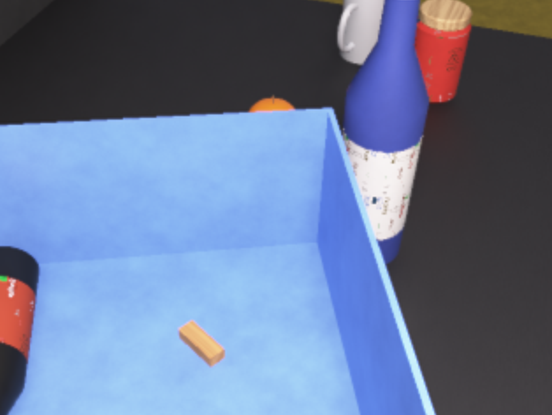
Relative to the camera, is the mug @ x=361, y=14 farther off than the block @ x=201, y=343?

yes

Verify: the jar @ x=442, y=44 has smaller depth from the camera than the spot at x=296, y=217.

no

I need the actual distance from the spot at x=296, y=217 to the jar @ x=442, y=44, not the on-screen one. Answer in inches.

It's about 13.6 inches.

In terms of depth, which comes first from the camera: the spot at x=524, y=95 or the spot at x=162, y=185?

Should be the spot at x=162, y=185.

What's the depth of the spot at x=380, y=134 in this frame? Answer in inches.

Somewhere near 25.2 inches.

